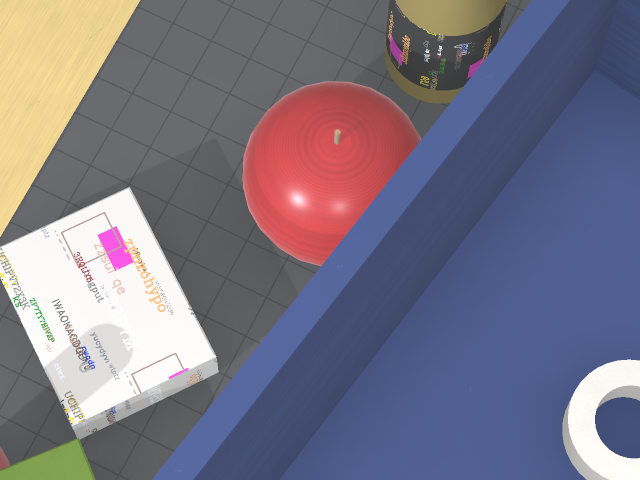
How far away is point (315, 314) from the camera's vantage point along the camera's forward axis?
706mm

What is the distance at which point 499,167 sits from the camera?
852 mm

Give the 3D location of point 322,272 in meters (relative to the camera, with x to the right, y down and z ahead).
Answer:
(0.001, 0.012, 0.711)

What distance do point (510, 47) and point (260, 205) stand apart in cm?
15.3

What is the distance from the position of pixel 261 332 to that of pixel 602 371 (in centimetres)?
15.0

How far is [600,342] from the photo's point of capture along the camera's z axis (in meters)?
0.878

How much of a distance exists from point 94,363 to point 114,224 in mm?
63

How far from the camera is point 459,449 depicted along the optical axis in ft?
2.824

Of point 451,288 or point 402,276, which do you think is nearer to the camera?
point 402,276

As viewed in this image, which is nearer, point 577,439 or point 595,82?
point 577,439

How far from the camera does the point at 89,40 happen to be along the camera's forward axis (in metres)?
1.644

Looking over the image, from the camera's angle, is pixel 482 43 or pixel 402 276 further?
pixel 482 43

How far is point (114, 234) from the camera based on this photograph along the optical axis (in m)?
0.867

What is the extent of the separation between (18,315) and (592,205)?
0.262m

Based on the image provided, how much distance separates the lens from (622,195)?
901 millimetres

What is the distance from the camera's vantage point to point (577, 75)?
2.903 feet

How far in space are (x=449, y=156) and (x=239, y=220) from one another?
18.8 centimetres

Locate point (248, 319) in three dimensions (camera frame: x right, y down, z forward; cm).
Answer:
(-3.2, 3.5, 88.2)

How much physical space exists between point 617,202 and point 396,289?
0.140m

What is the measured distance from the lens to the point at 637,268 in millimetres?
890

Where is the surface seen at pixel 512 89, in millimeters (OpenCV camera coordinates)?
(74, -58, 760)
